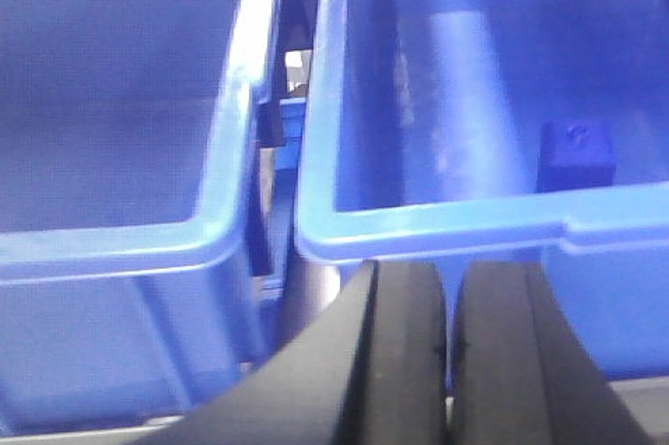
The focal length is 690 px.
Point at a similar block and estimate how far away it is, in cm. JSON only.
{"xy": [575, 151], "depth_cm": 46.3}
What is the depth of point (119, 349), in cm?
34.8
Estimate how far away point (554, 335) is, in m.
0.096
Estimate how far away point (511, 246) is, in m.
0.305
